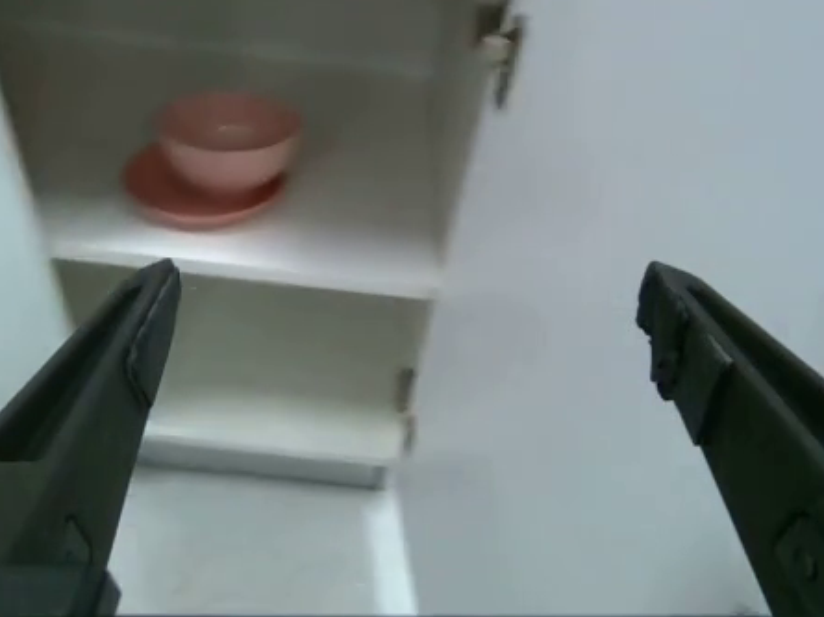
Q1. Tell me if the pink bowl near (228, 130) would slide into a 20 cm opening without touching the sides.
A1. Yes

